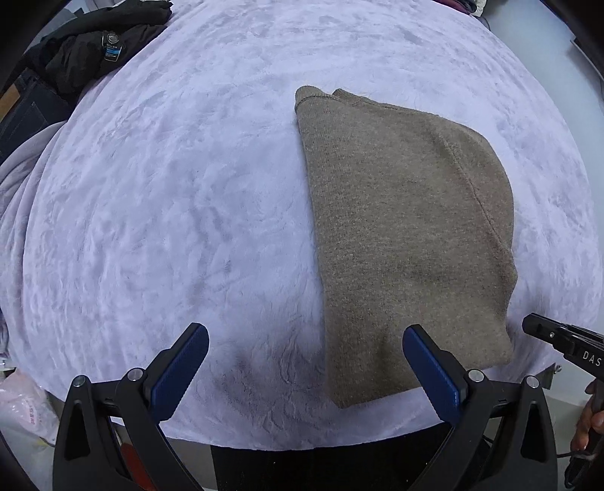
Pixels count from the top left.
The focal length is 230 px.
Q: Tell me the distance between the camera and the spot at pixel (389, 78). Measure in cm.
A: 26.4cm.
Q: What's the length of the vector from the spot at pixel (379, 221) to the spot at pixel (104, 235), in cm?
A: 33.7cm.
Q: Depth to the spot at pixel (305, 327), please. Measure in cm.
A: 21.2cm.
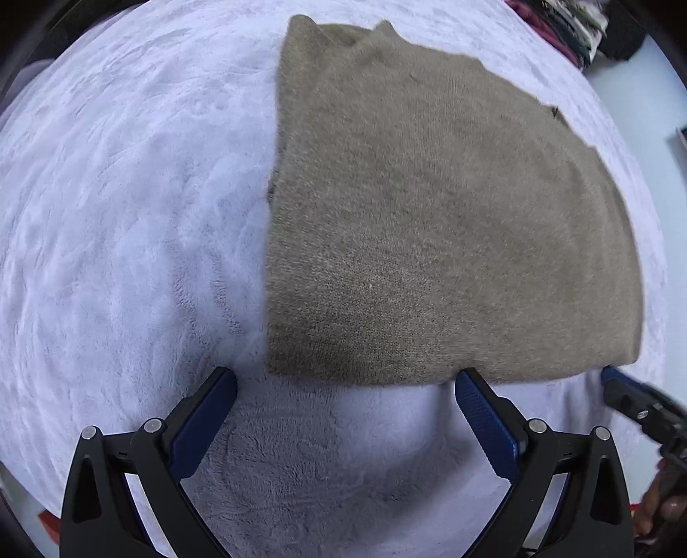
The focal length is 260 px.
Q: Tell me the distance between the camera and the spot at pixel (247, 442). Measure in cm.
A: 9.2cm.
Q: What's the length of the vector from the spot at pixel (545, 404) to the spot at pixel (510, 287), in cm?
A: 8.2cm.
Q: Depth to the spot at pixel (448, 207), please. Measure in cm.
A: 12.5cm.
